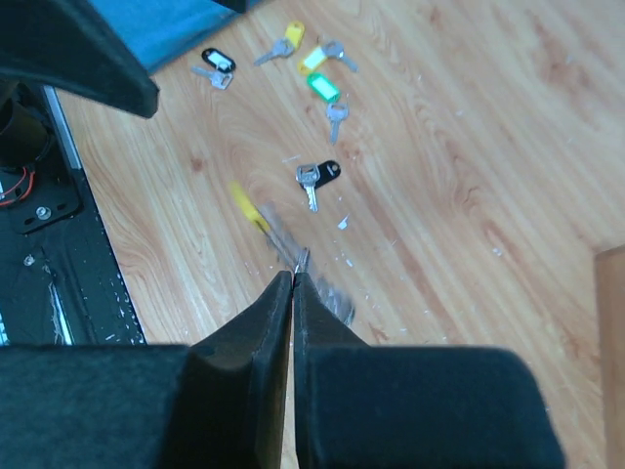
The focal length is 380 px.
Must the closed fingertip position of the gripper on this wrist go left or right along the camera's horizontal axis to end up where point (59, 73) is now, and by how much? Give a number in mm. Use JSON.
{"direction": "left", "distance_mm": 66}

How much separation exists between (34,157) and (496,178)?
0.50 meters

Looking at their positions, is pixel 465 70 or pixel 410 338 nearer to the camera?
pixel 410 338

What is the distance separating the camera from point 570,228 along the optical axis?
1.293ft

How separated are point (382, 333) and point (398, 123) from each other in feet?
0.77

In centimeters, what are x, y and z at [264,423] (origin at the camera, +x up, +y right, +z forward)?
(-3.2, -0.8, 6.4)

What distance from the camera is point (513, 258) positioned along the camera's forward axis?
1.264ft

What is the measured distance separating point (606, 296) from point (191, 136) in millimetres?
457

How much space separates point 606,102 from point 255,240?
43.7 cm

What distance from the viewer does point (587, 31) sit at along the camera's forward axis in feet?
1.54

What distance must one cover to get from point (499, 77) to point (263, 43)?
11.40 inches

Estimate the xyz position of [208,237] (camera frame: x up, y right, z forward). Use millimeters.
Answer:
(-6, -105, 395)

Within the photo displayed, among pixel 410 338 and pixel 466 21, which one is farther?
pixel 466 21

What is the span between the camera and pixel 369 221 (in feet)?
1.31

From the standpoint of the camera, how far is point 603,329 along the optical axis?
1.175ft

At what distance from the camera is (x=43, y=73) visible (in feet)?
0.35

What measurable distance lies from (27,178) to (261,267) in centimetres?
27.3

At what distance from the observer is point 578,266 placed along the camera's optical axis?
38.2cm

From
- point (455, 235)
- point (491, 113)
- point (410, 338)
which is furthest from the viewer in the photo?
point (491, 113)

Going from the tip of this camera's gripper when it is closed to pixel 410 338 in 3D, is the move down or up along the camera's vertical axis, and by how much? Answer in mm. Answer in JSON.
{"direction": "down", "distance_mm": 82}

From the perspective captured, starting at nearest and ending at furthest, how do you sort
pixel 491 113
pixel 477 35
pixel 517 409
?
pixel 517 409, pixel 491 113, pixel 477 35

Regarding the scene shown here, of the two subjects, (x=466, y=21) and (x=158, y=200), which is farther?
(x=466, y=21)

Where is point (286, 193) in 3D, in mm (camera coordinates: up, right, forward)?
(41, -25, 409)

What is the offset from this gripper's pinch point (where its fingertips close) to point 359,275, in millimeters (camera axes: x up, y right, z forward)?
(-24, 57, 233)

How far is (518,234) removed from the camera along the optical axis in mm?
393

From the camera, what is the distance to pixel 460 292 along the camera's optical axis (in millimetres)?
376

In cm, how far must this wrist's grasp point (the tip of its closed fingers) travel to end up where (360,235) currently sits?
25.3
